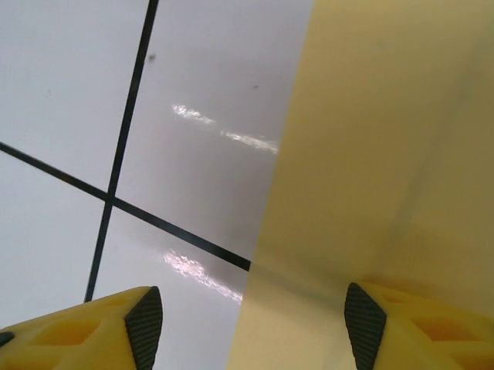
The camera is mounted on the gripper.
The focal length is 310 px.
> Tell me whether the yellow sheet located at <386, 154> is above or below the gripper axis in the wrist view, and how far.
Roughly 4.2 cm up.
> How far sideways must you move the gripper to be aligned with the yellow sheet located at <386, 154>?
Roughly 3.8 cm right.
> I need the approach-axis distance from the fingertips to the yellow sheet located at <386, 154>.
The yellow sheet located at <386, 154>: 1.5 cm.
